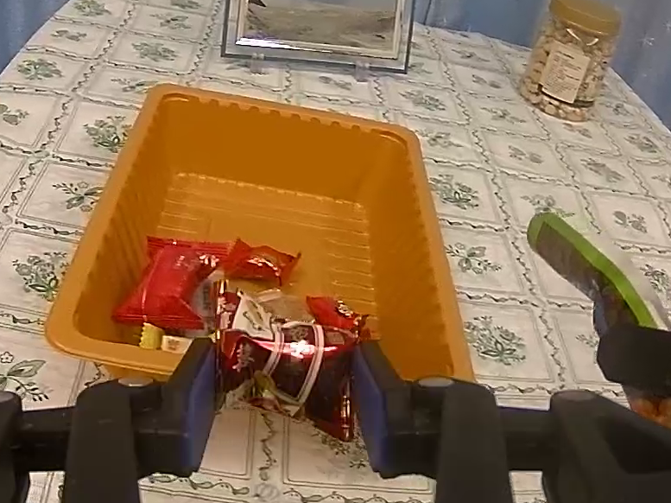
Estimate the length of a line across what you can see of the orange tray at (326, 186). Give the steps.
True span ≈ 22.1 cm
Edges: (85, 231), (440, 232)
Span in the image = √((440 − 85)² + (232 − 231)²) = 355 px
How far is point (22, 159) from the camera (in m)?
0.494
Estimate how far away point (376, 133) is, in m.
0.508
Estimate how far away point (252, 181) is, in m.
0.521
